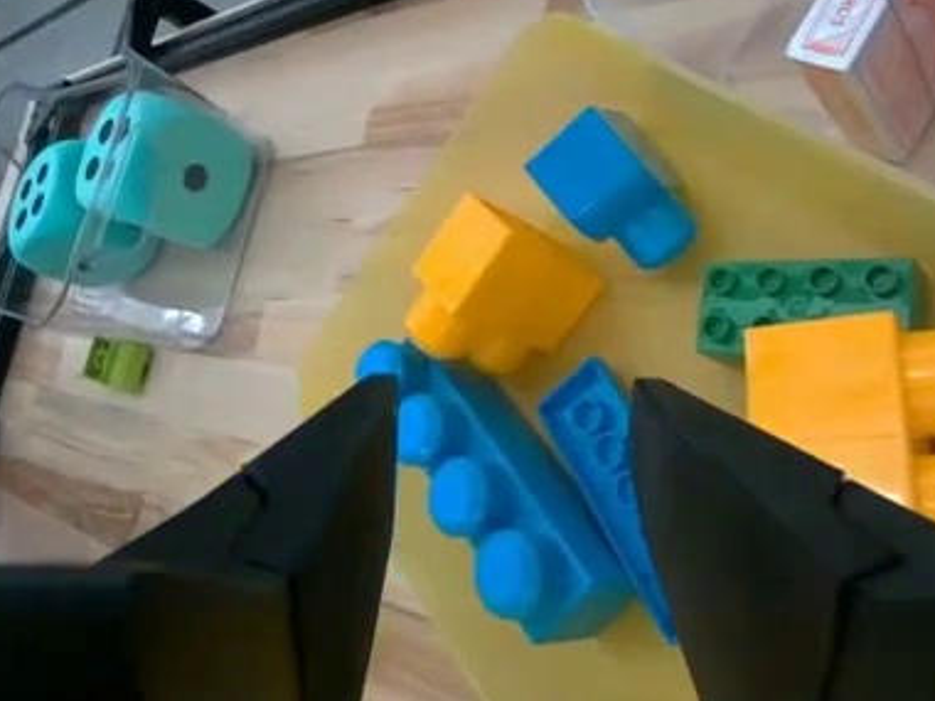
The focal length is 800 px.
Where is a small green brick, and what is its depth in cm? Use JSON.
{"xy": [761, 293], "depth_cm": 25.9}
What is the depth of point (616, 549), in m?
0.271
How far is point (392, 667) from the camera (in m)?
0.340
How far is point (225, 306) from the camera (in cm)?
50.6
